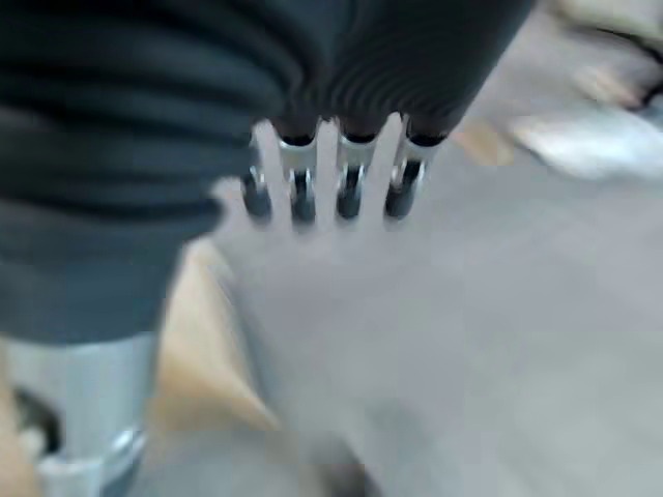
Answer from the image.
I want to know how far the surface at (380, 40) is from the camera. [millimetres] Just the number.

67

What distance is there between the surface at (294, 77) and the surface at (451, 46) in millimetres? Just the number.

36

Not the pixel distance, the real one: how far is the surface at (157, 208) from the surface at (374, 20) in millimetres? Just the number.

55

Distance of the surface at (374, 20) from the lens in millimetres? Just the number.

63

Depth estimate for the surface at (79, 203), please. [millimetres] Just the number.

56

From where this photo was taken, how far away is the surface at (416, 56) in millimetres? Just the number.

71

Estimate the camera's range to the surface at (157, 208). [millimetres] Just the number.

62

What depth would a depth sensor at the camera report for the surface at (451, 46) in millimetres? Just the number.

70

